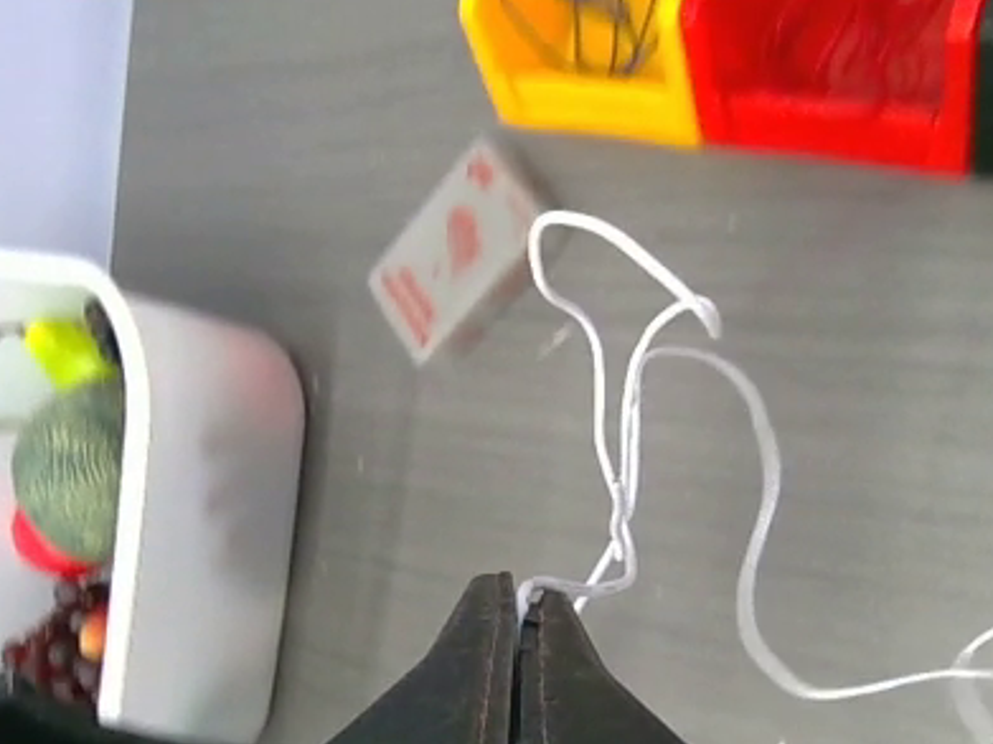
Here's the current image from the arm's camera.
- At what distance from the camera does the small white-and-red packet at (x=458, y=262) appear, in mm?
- approximately 543 mm
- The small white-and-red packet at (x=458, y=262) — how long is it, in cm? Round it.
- approximately 11 cm
